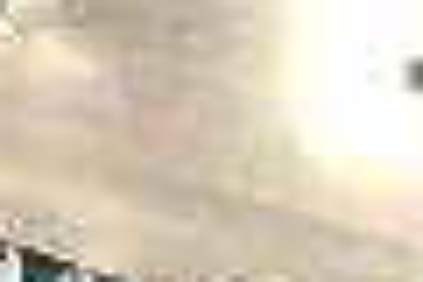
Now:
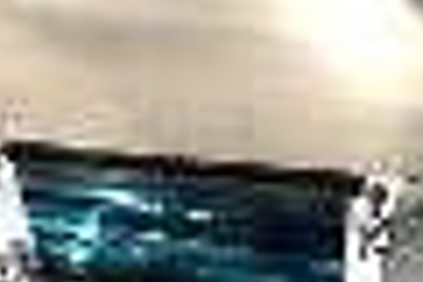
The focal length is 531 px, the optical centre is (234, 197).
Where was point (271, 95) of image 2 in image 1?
[284, 256]
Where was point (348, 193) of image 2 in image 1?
out of view
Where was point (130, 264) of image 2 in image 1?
out of view
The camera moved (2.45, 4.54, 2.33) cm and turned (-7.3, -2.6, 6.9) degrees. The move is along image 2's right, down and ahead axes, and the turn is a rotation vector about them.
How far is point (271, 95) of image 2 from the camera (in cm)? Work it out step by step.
In image 1: (284, 256)
Lens distortion: small
Corrected for the turn = (284, 256) rotated by (7.3, 2.6, -6.9) degrees = (311, 181)
Shift in y = 181 - 95 = 86 px
Pixels from centre = 181 - 197 = -16 px
Depth = (focal length * move down - pixels from centre * move ahead) / shift = (531 * 4.54 - (-16) * 2.33) / 86 = (2410.74 - (-37.28)) / 86 = 2448.02 / 86 = 28.5 cm
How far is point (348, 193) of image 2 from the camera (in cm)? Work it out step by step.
In image 1: out of view, so can't triangulate
Depth: about 38.3 cm
